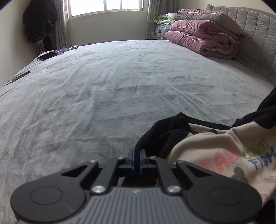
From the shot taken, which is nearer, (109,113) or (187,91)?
(109,113)

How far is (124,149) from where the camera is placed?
0.666 feet

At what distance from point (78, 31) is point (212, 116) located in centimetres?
247.3

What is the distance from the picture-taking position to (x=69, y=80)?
0.420 meters

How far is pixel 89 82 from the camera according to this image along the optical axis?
0.393 m

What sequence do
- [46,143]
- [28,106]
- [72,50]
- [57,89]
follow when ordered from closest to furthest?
[46,143] < [28,106] < [57,89] < [72,50]

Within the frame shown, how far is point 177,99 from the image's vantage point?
31.1 centimetres

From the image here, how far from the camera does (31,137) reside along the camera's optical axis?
0.711 feet

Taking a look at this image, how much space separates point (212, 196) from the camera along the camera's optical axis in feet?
0.159

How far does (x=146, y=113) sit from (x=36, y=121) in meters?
0.273

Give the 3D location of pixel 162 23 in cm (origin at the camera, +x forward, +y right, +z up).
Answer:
(154.9, 41.2, 152.4)

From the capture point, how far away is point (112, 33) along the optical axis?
1.894 metres

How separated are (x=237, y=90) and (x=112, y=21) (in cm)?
230.3

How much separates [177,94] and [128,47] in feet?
2.336

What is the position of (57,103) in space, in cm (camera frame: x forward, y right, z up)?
(30.7, -21.7, 5.0)

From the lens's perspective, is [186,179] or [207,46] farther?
[207,46]

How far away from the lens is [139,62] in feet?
1.785
